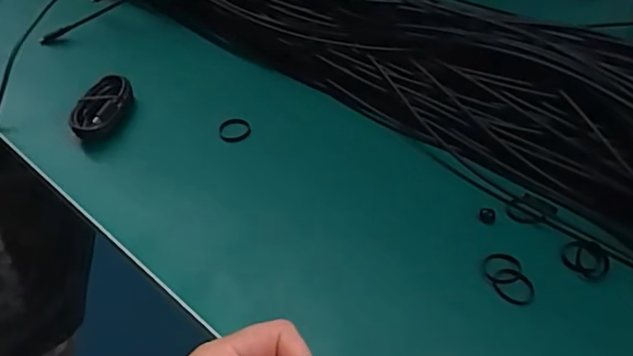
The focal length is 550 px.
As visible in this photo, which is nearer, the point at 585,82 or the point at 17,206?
the point at 585,82

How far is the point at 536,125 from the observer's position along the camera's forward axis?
433 millimetres

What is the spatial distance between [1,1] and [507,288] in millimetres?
618

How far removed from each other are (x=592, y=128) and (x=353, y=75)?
0.198 meters

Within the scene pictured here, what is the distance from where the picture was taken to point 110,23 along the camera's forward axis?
1.909ft

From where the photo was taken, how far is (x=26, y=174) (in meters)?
0.622

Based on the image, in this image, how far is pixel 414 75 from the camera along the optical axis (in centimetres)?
47.6

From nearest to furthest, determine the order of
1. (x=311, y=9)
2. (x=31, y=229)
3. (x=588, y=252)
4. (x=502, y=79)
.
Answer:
(x=588, y=252) → (x=502, y=79) → (x=311, y=9) → (x=31, y=229)

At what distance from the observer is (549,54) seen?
427 mm

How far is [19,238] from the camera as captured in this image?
1.993ft

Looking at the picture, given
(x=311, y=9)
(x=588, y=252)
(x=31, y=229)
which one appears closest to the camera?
(x=588, y=252)

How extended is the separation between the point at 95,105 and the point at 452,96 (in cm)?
30.8

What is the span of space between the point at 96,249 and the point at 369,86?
0.528 meters

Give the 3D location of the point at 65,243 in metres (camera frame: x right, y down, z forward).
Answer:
(-0.277, 0.072, 0.612)

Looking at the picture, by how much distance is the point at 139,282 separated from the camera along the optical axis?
2.748 feet

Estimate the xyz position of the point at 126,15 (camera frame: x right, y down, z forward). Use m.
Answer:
(-0.201, -0.172, 0.584)

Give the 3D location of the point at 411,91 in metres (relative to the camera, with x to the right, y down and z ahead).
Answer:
(0.081, -0.074, 0.470)

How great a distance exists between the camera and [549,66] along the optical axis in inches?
16.74

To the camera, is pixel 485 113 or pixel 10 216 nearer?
pixel 485 113

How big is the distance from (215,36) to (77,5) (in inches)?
5.92

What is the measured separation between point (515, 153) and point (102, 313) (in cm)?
67.2

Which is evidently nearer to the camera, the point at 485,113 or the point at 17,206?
the point at 485,113

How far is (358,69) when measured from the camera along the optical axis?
48.5cm
